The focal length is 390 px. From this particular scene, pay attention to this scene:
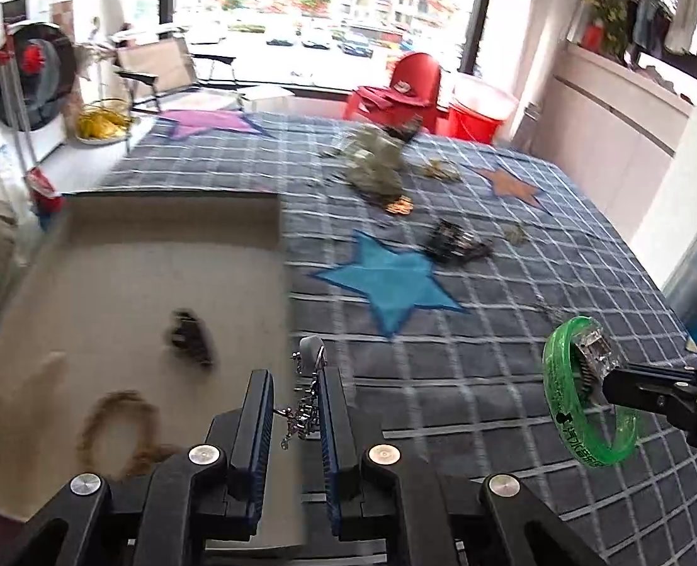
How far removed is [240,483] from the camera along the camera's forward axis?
0.235 ft

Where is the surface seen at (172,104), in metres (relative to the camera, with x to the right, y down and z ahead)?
(-0.720, -0.759, 1.397)

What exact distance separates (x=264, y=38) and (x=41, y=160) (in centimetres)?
136.5

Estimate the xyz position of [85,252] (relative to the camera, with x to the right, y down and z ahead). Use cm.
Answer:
(-23.1, -2.7, 28.7)

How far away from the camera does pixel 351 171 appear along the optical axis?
45.1 cm

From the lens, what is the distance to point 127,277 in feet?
0.913

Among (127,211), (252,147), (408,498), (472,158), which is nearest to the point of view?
(408,498)

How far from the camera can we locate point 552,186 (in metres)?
0.622

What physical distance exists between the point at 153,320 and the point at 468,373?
0.237 meters

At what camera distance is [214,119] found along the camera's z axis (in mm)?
562

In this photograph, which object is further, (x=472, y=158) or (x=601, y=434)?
(x=472, y=158)

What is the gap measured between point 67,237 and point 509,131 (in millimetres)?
2254

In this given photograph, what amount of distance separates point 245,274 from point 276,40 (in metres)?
2.089

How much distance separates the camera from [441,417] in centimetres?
24.8

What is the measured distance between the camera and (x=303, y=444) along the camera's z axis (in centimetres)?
21.7

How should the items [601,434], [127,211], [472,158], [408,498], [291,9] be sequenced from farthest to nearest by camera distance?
[291,9] > [472,158] > [127,211] > [601,434] > [408,498]

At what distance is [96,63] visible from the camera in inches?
52.80

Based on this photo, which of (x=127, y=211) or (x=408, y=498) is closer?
(x=408, y=498)

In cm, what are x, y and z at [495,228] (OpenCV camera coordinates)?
(18.1, -6.6, 45.0)

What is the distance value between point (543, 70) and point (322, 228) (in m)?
2.175

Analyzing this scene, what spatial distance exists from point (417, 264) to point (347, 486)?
0.998ft

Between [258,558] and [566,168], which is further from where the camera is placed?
[566,168]

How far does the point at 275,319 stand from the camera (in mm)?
282
